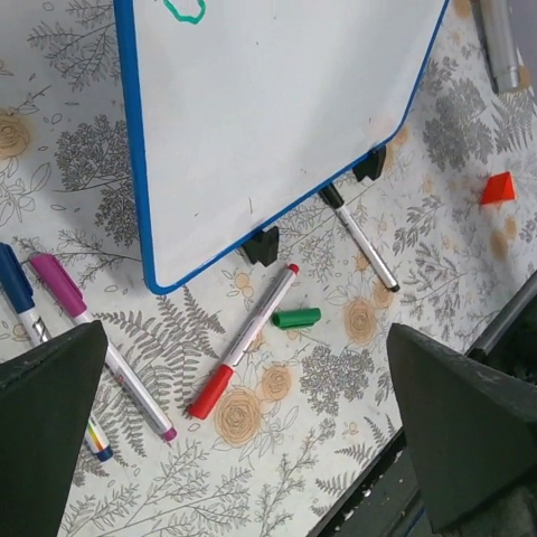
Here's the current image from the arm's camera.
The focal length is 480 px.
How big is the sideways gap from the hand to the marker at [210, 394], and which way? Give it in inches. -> 1.0 to the left
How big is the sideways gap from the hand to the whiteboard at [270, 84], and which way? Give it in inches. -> 0.5 to the right
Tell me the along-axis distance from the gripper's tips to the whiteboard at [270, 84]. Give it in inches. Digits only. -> 6.5
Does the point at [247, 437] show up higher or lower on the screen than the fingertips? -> Lower.
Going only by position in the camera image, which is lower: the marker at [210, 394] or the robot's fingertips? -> The marker at [210, 394].
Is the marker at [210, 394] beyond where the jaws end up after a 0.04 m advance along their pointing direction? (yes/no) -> Yes.
